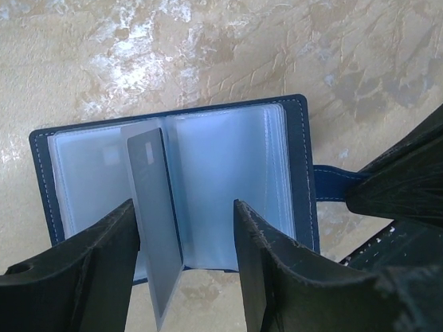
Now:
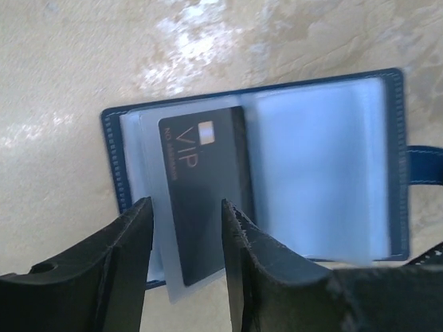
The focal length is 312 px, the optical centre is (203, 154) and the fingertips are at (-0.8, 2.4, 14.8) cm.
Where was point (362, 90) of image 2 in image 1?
[265, 115]
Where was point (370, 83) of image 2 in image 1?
[272, 109]
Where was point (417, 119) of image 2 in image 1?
[345, 122]
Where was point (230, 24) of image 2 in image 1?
[159, 53]
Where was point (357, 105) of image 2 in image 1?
[260, 129]
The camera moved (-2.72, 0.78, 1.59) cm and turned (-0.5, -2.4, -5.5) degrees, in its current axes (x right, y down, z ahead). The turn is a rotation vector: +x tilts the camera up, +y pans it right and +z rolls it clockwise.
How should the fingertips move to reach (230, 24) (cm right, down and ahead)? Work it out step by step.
Match in image 1: (159, 53)
Lens distortion: small
Corrected for the turn = (159, 53) rotated by (0.5, 2.4, 5.5) degrees = (182, 47)
Disparity in x = 182 - 230 = -48 px
Pixels from centre = 182 - 203 = -21 px
Depth = (focal length * move right - pixels from centre * move ahead) / disparity = (312 * (-2.72) - (-21) * 1.59) / (-48) = (-848.64 - (-33.39)) / (-48) = -815.25 / (-48) = 17.0 cm
Right of the camera = (x - centre x) * depth / focal length = (230 - 203) * 17.0 / 312 = 1.5 cm
Down from the camera = (y - centre y) * depth / focal length = (24 - 154) * 17.0 / 312 = -7.1 cm
Offset = (right, down, depth) - fingertips = (1.5, -7.1, 17.0) - (-0.8, 2.4, 14.8) = (2.3, -9.5, 2.2) cm
Between the fingers? no
